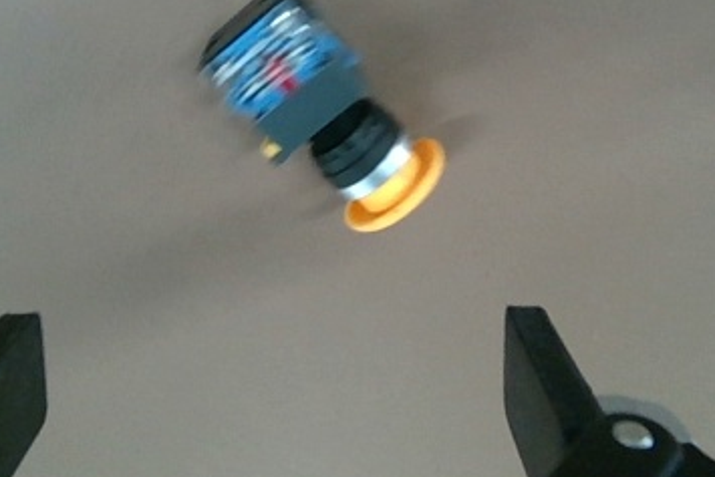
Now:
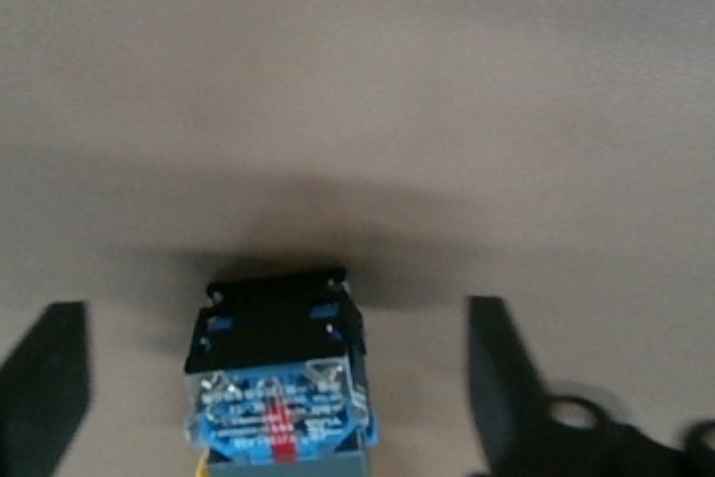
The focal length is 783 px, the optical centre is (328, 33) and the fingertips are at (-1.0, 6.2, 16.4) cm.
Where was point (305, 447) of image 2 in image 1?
[298, 75]
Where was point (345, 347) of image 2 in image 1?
out of view
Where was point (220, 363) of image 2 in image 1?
[215, 53]
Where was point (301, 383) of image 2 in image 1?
[271, 32]
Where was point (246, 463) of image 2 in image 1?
[271, 108]
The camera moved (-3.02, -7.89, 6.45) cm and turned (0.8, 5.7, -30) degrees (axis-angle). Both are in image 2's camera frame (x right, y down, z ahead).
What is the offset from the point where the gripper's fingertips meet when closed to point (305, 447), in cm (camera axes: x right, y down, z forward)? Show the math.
Same point in image 1: (298, 75)
Lens distortion: small
With the camera's turn undone = (298, 75) rotated by (-0.8, -5.7, 30) degrees = (203, 45)
Parallax in y = 45 - 447 = -402 px
Pixels from centre = 45 - 33 = 12 px
Depth = (focal length · move down - pixels from centre · move ahead) / parallax = (783 · (-7.89) - 12 · 6.45) / (-402) = (-6177.87 - 77.4) / (-402) = -6255.27 / (-402) = 15.6 cm
Right of the camera = (x - centre x) · depth / focal length = (305 - 328) · 15.6 / 783 = -0.5 cm
Down from the camera = (y - centre y) · depth / focal length = (447 - 33) · 15.6 / 783 = 8.2 cm
Offset = (right, down, depth) - fingertips = (-0.5, 8.2, 15.6) - (-1.0, 6.2, 16.4) = (0.5, 2.0, -0.8) cm
Would closing now pinch that exact spot? no
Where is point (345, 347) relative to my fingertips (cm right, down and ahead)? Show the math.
Same point in image 1: out of view, so can't triangulate
Depth ≈ 15.4 cm
Right of the camera = (x - centre x) · depth / focal length = (345 - 328) · 15.4 / 783 = 0.3 cm
Down from the camera = (y - centre y) · depth / focal length = (347 - 33) · 15.4 / 783 = 6.2 cm
Offset = (right, down, depth) - fingertips = (0.3, 6.2, 15.4) - (-1.0, 6.2, 16.4) = (1.3, 0.0, -1.0) cm
Would closing now pinch that exact spot? yes
